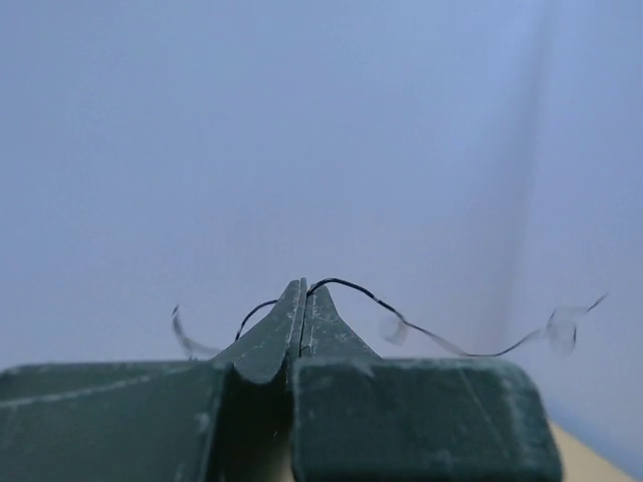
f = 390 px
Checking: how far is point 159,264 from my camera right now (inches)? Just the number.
23.6
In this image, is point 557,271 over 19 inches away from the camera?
yes
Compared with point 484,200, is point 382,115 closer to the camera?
yes
